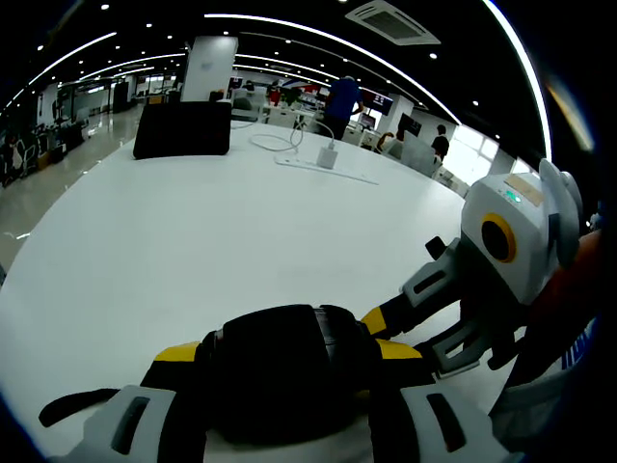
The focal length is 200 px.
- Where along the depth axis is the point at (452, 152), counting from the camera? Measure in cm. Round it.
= 416
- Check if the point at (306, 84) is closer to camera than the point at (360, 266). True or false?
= false
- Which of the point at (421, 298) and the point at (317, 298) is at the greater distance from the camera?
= point at (317, 298)
